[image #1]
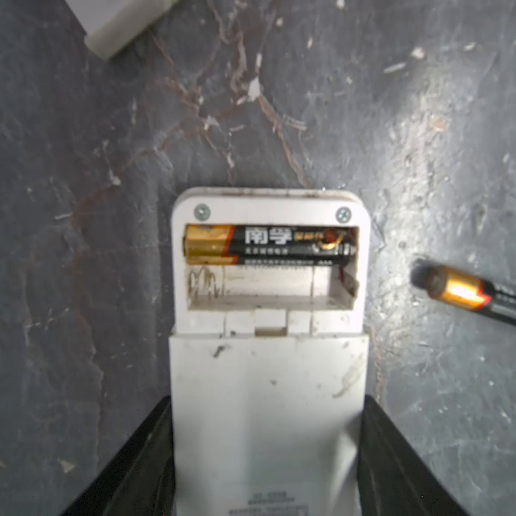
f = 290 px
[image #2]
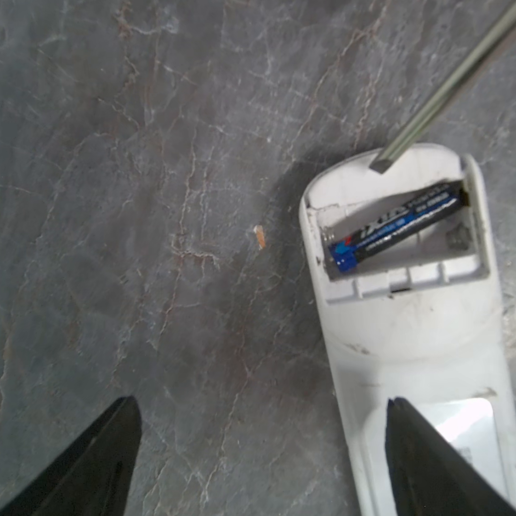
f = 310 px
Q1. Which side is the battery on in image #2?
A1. Right.

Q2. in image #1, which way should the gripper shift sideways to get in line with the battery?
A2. Right.

